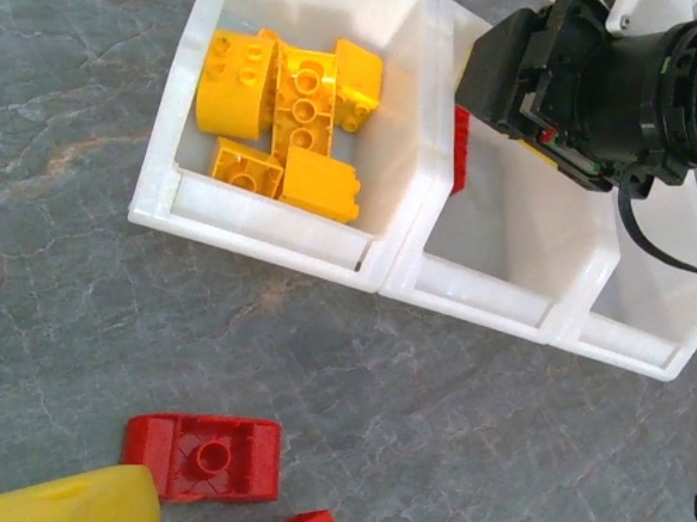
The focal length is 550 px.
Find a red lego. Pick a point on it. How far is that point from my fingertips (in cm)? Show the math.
Where the fingertips would meet: at (423, 491), depth ≈ 9.4 cm
Red lego: at (200, 455), depth ≈ 22.0 cm
Ahead = object depth - fingertip depth = 22.0 - 9.4 = 12.6 cm
Right of the fingertips ≈ -8.7 cm
Down from the fingertips ≈ 3.2 cm
Straight-line distance = √(ahead² + right² + down²) = √(12.6² + (-8.7)² + 3.2²) = 15.6 cm
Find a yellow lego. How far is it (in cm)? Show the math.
Pixel: (321, 184)
Edges: (286, 173), (355, 196)
Apparent size = √((355 - 286)² + (196 - 173)²) = 73 px
True size ≈ 3.8 cm
Distance = focal length · true size / apparent size = 550 · 3.8 / 73 = 28.6 cm
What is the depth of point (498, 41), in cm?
27.5
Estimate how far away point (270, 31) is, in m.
0.329
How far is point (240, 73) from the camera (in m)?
0.282
